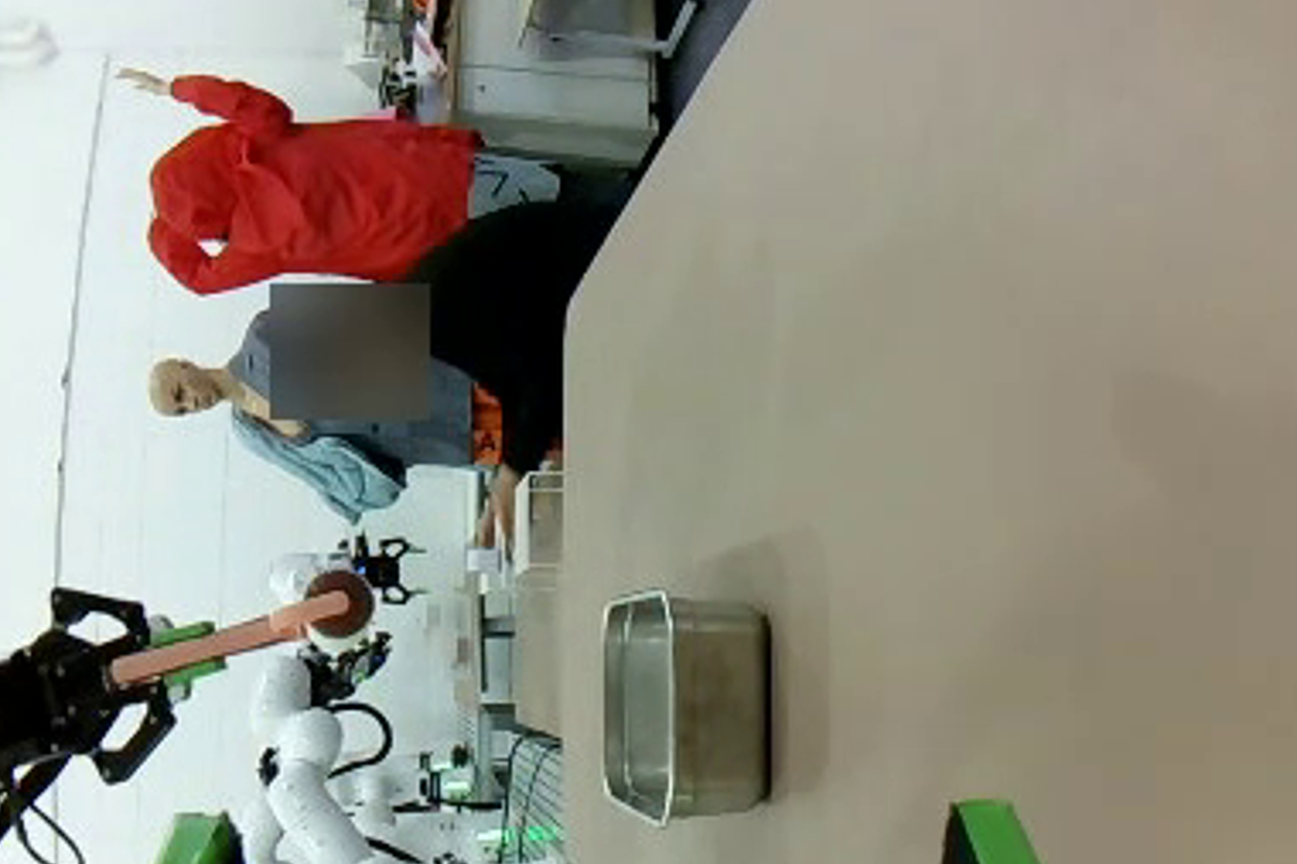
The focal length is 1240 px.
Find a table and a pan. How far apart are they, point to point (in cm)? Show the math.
Table: at (1223, 285), depth: about 29.9 cm
Pan: at (684, 705), depth: about 61.4 cm
Gap in the image plane: about 20.2 cm
Depth gap = 61.4 - 29.9 = 31.5 cm
Total distance = sqrt(gap in the image plane^2 + depth gap^2) = sqrt(20.2^2 + 31.5^2) = 37.4 cm
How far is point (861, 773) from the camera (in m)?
0.521
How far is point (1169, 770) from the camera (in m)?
0.316
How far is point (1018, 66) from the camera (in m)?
0.400
